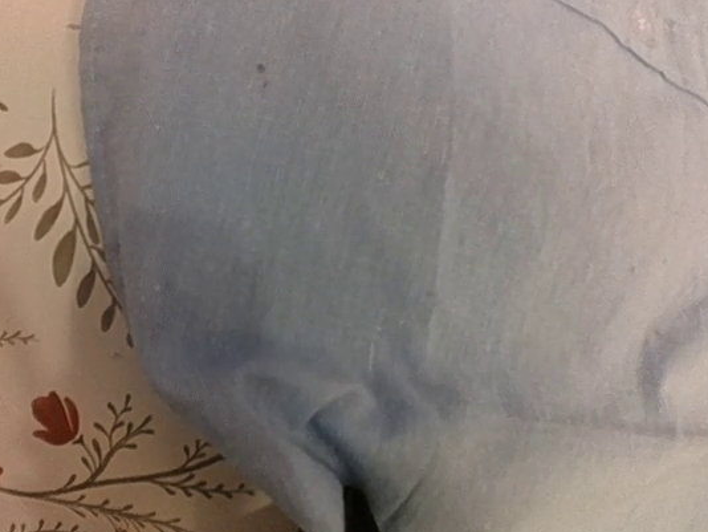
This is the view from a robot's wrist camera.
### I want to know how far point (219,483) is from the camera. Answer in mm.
Approx. 86 millimeters.

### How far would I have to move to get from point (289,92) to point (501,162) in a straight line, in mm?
Approx. 51 millimeters.

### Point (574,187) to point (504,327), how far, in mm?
Approx. 41 millimeters.

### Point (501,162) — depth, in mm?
Approx. 100 millimeters.

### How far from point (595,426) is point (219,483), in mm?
Approx. 98 millimeters.

